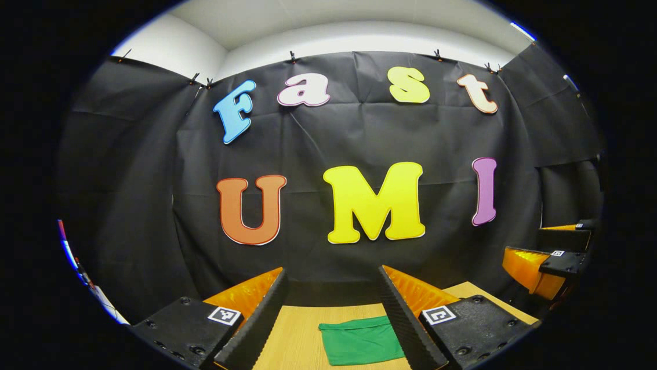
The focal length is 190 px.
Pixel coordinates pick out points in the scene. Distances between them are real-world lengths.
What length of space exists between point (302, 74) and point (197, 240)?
1118 mm

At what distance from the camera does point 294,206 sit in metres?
0.697

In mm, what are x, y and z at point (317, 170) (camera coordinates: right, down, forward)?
(-43, -66, 722)

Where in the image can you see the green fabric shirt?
(361, 341)

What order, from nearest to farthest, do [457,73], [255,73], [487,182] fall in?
[487,182]
[457,73]
[255,73]

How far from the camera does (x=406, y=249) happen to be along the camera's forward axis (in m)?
0.606

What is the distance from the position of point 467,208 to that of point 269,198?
0.811 m

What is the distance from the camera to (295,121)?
2.628ft

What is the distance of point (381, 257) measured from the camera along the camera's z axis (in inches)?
24.32

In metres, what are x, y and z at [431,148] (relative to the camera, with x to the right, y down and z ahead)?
(0.424, -0.176, 0.671)

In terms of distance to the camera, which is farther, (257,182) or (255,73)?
(255,73)

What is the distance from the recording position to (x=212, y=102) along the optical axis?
95.0 cm

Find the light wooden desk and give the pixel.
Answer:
[298, 352]

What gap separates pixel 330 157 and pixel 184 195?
756 millimetres

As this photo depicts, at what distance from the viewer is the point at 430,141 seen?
2.225ft

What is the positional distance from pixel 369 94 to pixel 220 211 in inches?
36.66

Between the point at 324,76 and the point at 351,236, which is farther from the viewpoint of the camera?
the point at 324,76

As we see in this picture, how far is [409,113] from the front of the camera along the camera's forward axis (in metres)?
0.724

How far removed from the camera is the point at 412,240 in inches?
24.19
